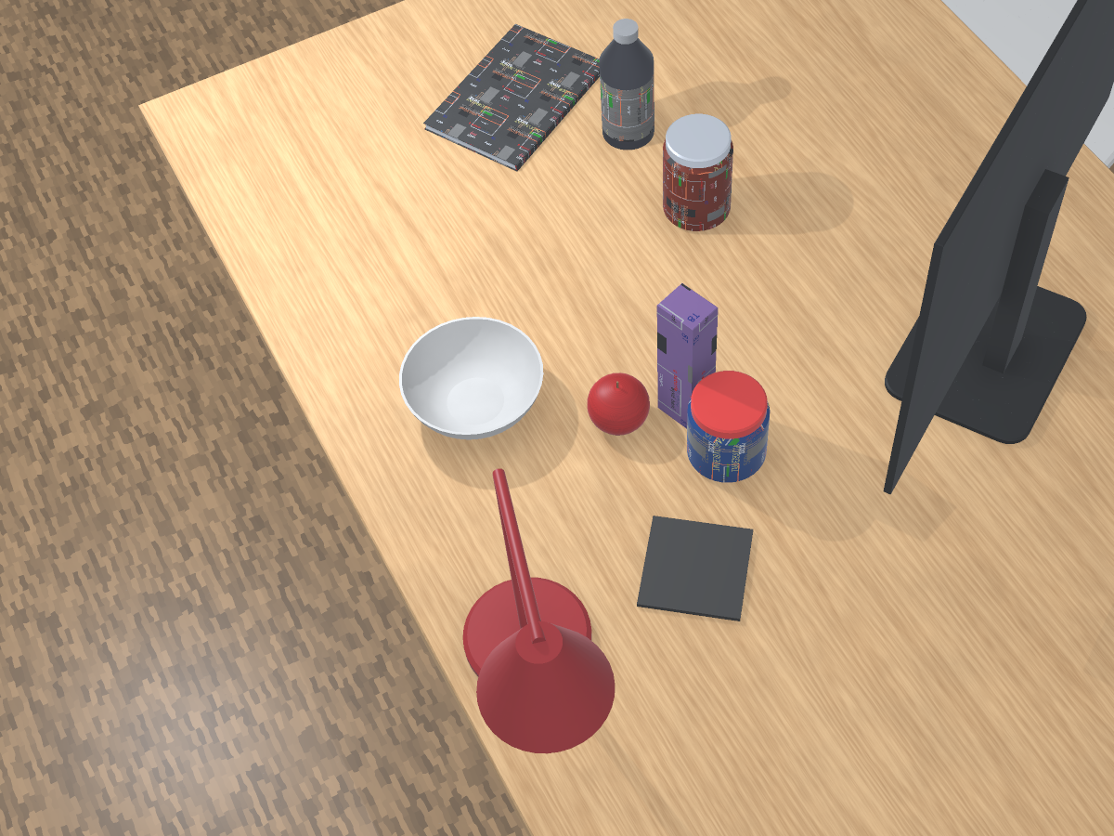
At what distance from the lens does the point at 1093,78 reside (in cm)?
172.7

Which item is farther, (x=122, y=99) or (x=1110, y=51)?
(x=122, y=99)

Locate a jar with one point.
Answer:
(728, 426)

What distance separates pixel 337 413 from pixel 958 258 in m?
0.77

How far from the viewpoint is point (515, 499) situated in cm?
181.4

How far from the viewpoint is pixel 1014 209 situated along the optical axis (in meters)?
1.60

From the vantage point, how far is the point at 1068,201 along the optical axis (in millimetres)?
2009

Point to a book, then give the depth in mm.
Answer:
(514, 97), 2143 mm

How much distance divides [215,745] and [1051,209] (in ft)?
5.33

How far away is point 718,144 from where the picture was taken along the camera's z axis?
1921 mm

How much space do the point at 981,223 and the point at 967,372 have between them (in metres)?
0.44

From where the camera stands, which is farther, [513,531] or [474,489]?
[474,489]

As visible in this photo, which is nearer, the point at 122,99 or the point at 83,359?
the point at 83,359

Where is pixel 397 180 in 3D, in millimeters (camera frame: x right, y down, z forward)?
(-201, -299, 2088)

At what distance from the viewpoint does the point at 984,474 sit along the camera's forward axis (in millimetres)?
1799

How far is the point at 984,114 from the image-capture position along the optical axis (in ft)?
6.88

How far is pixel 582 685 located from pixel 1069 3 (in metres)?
1.91

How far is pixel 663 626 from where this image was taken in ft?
5.63

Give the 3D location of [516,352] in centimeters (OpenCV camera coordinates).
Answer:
(-4.6, -7.5, 188.8)
